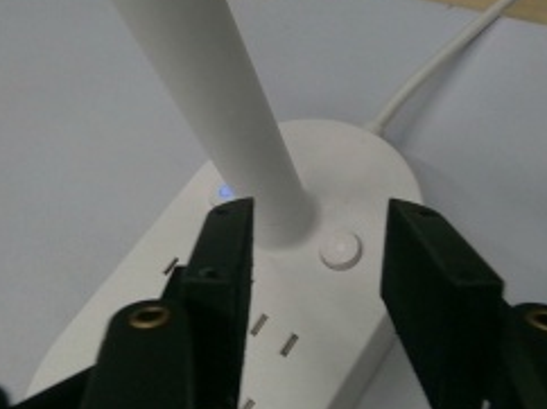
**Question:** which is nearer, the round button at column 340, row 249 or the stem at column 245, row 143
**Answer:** The stem.

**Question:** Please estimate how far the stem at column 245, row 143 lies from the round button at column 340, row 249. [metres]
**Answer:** 0.057 metres.

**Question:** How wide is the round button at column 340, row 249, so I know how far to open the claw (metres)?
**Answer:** 0.014 metres.

